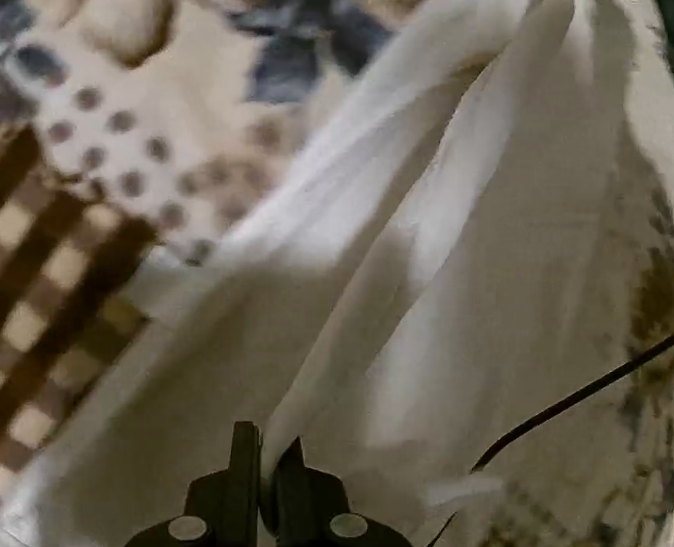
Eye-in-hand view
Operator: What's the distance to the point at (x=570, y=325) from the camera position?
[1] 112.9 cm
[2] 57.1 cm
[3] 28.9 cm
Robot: [3]
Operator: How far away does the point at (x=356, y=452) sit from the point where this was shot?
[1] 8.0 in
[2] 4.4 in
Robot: [1]
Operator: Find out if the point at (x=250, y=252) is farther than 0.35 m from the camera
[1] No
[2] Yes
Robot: [1]
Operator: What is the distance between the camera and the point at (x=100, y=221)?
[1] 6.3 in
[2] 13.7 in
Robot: [1]
